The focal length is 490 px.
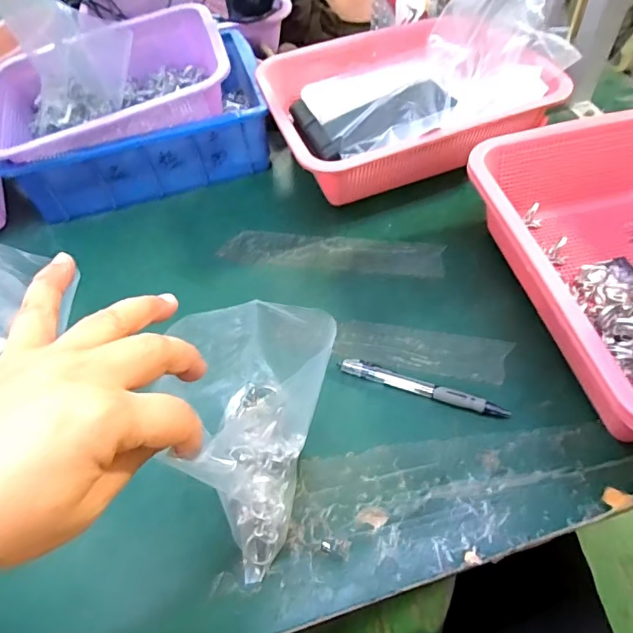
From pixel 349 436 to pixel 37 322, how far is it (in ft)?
0.80

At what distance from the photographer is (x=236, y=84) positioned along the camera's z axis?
2.175ft

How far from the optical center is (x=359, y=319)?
453 mm

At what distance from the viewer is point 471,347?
0.42 m

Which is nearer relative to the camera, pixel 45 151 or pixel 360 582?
pixel 360 582

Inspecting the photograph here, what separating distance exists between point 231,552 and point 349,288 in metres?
0.25

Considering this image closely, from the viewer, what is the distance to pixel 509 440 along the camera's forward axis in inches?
14.58

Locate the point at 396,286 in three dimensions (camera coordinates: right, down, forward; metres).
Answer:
(0.077, -0.029, 0.473)

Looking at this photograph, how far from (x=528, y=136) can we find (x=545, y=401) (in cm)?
24.2

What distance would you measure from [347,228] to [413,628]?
2.516 ft

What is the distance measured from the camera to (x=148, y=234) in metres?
0.54

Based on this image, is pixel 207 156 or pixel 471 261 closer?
pixel 471 261

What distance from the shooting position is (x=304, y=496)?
0.36 m

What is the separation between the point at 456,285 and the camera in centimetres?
46.4

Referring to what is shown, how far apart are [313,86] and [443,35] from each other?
15.9 cm

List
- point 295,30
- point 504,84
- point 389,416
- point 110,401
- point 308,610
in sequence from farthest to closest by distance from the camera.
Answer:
point 295,30 > point 504,84 > point 389,416 > point 308,610 > point 110,401

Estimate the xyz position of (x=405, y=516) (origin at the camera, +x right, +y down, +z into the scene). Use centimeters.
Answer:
(6.3, 14.1, 34.6)

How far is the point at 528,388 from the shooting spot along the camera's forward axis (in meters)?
0.40

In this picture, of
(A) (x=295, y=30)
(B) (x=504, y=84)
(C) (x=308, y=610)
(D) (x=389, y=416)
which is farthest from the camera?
(A) (x=295, y=30)

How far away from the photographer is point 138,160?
1.765 feet

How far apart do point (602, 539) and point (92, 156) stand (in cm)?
108.3

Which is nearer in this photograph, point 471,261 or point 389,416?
point 389,416

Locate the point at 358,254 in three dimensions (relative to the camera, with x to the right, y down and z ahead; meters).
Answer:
(0.043, -0.063, 0.500)
